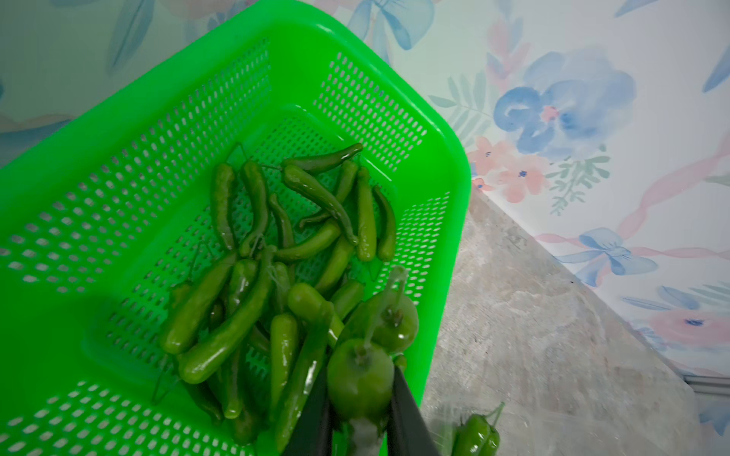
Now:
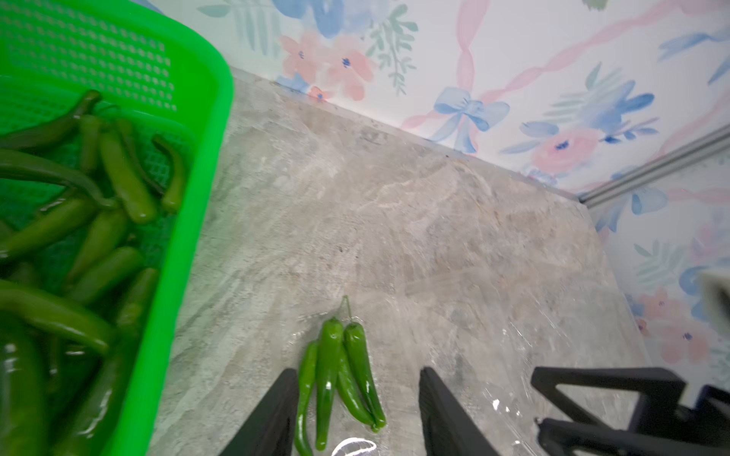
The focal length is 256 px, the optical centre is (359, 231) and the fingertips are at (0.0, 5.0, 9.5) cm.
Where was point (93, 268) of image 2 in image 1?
[338, 290]
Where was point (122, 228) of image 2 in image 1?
[349, 259]
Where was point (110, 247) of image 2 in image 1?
[341, 273]
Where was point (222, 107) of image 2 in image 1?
[464, 198]
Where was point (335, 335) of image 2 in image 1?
[483, 435]
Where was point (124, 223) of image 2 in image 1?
[351, 256]
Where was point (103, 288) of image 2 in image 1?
[347, 312]
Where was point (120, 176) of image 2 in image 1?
[366, 219]
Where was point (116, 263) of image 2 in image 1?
[355, 294]
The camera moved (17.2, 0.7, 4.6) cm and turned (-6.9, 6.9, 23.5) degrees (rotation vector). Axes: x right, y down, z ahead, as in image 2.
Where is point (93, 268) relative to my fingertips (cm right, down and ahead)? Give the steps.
In image 1: (338, 290)
Lens distortion: small
Corrected for the turn = (338, 290) rotated by (6.9, -6.9, -23.5) degrees = (327, 269)
Shift in x = 327 − 93 = 234 px
Pixels from centre = 327 − 359 = -32 px
Depth = (focal length × move right − pixels from centre × move ahead) ÷ shift = (256 × 17.2 − (-32) × 4.6) ÷ 234 = (4403.2 − (-147.2)) ÷ 234 = 4550.4 ÷ 234 = 19.4 cm
Right of the camera ≈ -20.3 cm
Down from the camera ≈ 2.6 cm
Offset = (right, down, depth) − fingertips = (-20.3, 2.6, 19.4) − (0.0, 5.0, 9.5) = (-20.3, -2.4, 9.9) cm
Between the fingers? no
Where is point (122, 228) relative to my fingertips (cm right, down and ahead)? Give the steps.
In image 1: (349, 259)
Lens distortion: small
Corrected for the turn = (349, 259) rotated by (6.9, -6.9, -23.5) degrees = (325, 237)
Shift in x = 325 − 122 = 203 px
Pixels from centre = 325 − 359 = -34 px
Depth = (focal length × move right − pixels from centre × move ahead) ÷ shift = (256 × 17.2 − (-34) × 4.6) ÷ 203 = (4403.2 − (-156.4)) ÷ 203 = 4559.6 ÷ 203 = 22.5 cm
Right of the camera = (x − centre x) × depth ÷ focal length = (122 − 359) × 22.5 ÷ 256 = -20.8 cm
Down from the camera = (y − centre y) × depth ÷ focal length = (228 − 231) × 22.5 ÷ 256 = -0.3 cm
Offset = (right, down, depth) − fingertips = (-20.8, -0.3, 22.5) − (0.0, 5.0, 9.5) = (-20.8, -5.3, 13.0) cm
Between the fingers? no
